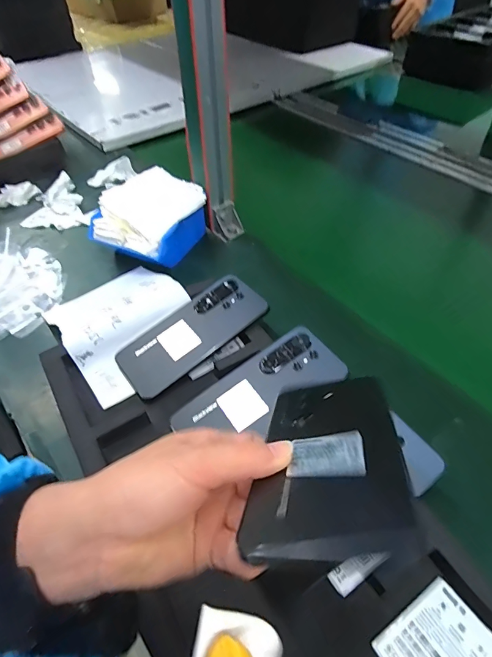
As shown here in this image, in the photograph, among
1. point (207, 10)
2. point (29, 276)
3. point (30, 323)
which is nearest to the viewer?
point (207, 10)

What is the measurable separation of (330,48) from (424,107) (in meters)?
0.35

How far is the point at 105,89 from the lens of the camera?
4.814ft

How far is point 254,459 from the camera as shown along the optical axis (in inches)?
8.26

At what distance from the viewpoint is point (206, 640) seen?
0.522 ft

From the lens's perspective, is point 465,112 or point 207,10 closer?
point 207,10

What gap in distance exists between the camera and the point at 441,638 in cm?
28.1

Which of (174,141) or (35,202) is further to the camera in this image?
(174,141)

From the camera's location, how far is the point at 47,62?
1.23m

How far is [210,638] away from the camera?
0.16m

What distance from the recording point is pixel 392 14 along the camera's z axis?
1.39m

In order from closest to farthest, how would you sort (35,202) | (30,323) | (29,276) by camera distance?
(30,323), (29,276), (35,202)

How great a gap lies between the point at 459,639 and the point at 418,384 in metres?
0.23

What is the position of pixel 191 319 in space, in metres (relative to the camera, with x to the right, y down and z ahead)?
(-0.062, -0.010, 0.466)

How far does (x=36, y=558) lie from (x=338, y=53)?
1485 mm

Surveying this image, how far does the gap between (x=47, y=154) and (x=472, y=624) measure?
3.009 feet

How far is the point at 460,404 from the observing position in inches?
16.25

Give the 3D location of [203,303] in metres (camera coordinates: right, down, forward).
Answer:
(-0.049, -0.030, 0.477)

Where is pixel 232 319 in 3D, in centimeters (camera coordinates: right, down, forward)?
(-1.5, -1.0, 45.3)

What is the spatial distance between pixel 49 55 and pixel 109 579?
60.66 inches

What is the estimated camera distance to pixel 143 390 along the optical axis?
0.43m

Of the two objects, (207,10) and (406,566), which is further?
(207,10)

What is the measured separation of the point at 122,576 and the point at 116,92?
167.9 centimetres
